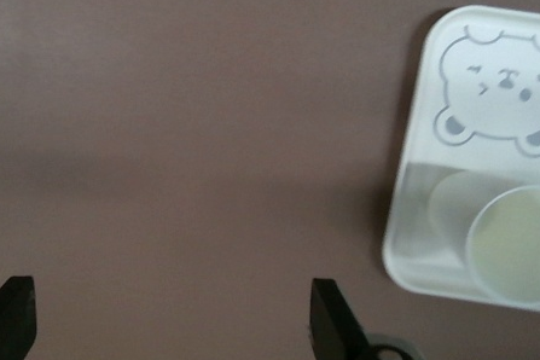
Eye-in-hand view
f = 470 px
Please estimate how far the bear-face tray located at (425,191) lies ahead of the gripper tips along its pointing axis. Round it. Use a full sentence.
Depth-wise, along the approach, the bear-face tray located at (425,191) lies in front of the fingers by 20 centimeters.
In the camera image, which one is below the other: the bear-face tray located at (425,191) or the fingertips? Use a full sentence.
In the camera image, the fingertips are below the bear-face tray located at (425,191).
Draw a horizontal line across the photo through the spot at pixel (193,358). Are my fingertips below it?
No.
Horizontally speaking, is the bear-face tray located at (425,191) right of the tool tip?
Yes.
